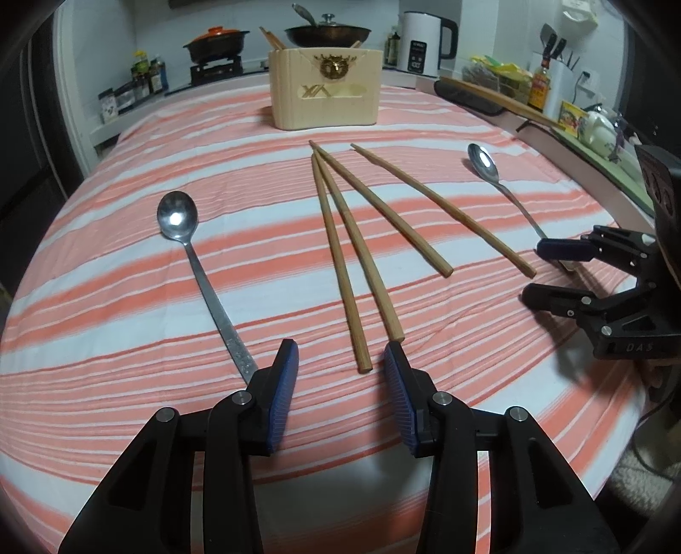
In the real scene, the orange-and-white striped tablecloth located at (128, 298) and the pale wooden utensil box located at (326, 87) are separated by 34.1 centimeters, point to point.
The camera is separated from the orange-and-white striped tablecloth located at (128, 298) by 13.9 centimeters.
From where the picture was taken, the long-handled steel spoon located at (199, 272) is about 15.5 centimeters away.
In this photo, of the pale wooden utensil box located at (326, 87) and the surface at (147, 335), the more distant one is the pale wooden utensil box located at (326, 87).
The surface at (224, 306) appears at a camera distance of 14.0 centimeters.
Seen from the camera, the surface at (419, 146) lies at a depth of 29.9 centimeters.
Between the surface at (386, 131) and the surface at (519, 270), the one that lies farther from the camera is the surface at (386, 131).
